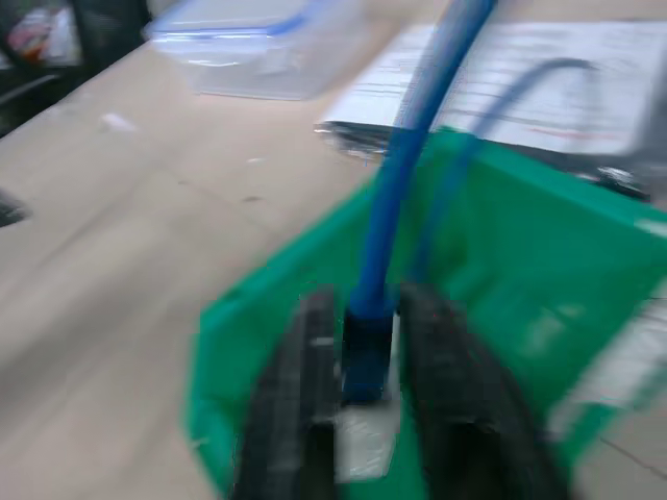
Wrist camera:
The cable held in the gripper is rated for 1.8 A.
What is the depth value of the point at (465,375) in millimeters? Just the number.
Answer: 67
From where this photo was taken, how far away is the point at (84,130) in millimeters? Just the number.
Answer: 520
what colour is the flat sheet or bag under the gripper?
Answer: Green
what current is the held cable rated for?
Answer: 1.8 A
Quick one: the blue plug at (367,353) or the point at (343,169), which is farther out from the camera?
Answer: point at (343,169)
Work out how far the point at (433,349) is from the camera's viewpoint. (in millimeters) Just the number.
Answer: 72
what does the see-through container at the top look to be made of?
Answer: Clear plastic
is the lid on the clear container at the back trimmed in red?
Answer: No, the trim is blue
